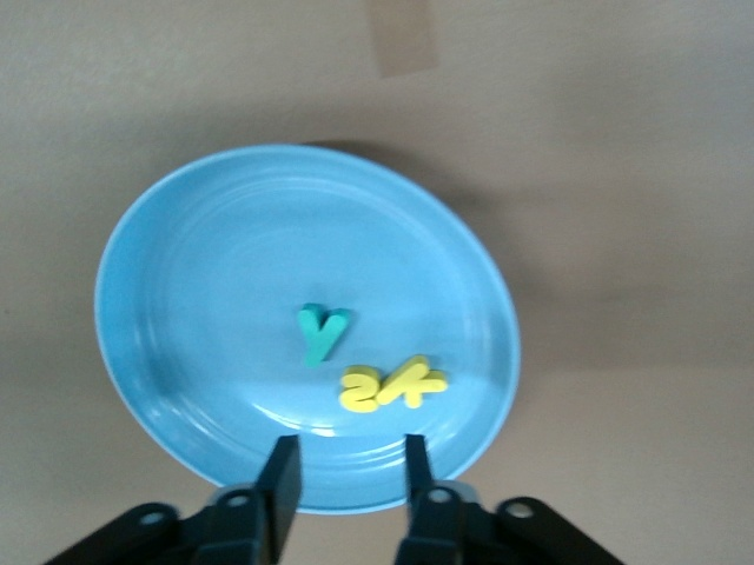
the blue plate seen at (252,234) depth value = 21.0 centimetres
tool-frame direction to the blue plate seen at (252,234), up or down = Up
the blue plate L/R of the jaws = Left
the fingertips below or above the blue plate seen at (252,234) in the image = Below
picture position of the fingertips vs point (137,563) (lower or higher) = Higher
